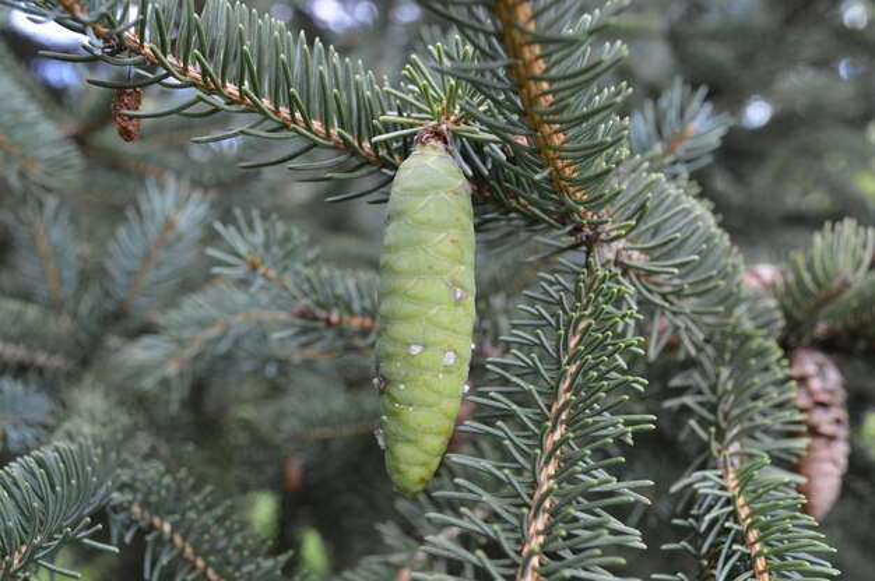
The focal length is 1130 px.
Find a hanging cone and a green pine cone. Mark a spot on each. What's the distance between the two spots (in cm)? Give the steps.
Hanging cone: at (821, 428), depth ≈ 41.6 cm
Green pine cone: at (424, 313), depth ≈ 32.2 cm
Difference in the image plane ≈ 15.2 cm
Depth difference = 41.6 - 32.2 = 9.4 cm
Distance = √(difference in the image plane² + depth difference²) = √(15.2² + 9.4²) = 17.9 cm
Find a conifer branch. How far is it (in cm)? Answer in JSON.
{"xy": [253, 106], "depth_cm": 34.0}
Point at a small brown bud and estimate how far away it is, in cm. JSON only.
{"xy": [123, 119], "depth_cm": 34.4}
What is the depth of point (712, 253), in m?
0.41
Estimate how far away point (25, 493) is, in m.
0.35
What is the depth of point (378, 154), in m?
0.36
